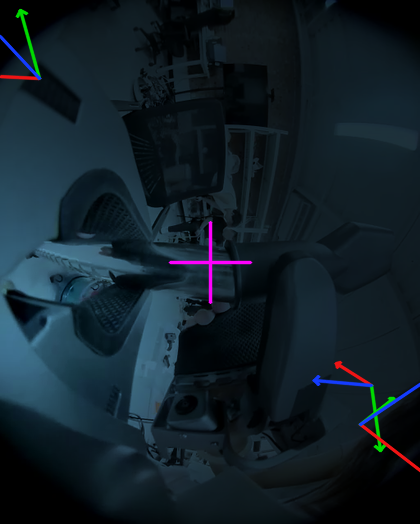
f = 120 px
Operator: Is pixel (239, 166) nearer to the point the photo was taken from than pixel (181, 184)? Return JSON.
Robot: {"value": false}
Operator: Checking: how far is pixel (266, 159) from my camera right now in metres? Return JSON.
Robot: {"value_m": 2.10}
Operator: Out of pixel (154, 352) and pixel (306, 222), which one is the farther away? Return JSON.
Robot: {"value": "pixel (306, 222)"}
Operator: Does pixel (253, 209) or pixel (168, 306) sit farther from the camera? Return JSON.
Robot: {"value": "pixel (253, 209)"}
